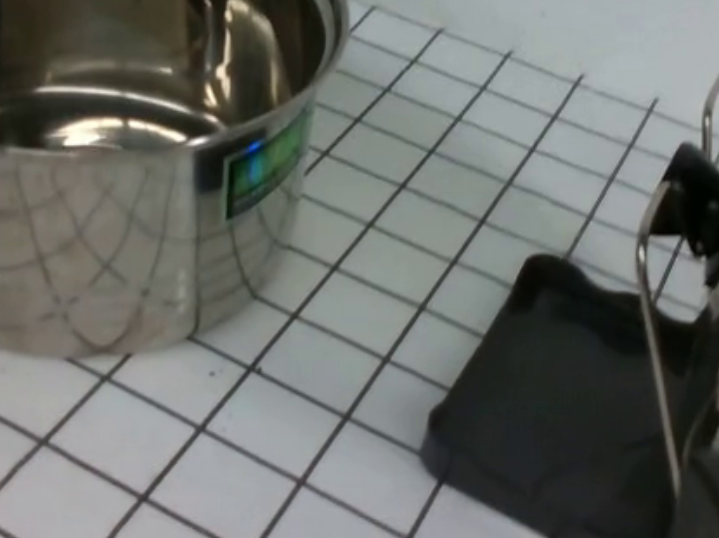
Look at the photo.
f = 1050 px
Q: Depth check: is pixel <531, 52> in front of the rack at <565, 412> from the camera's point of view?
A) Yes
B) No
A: B
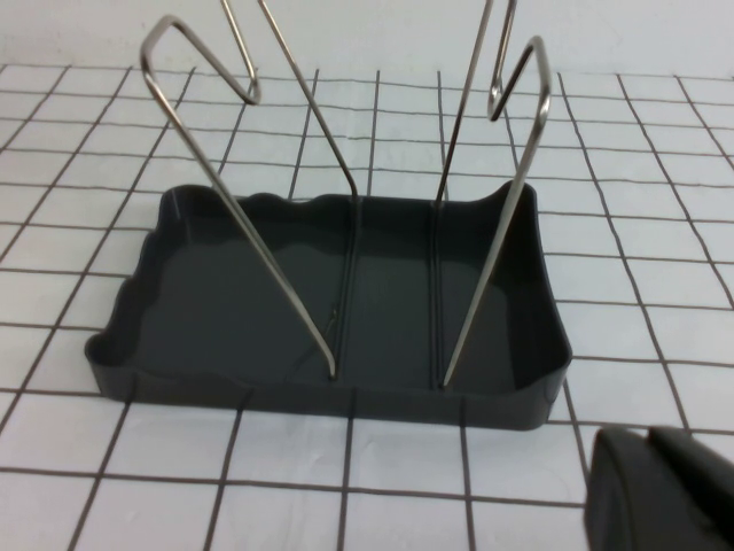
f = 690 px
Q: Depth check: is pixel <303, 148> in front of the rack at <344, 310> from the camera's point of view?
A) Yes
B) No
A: B
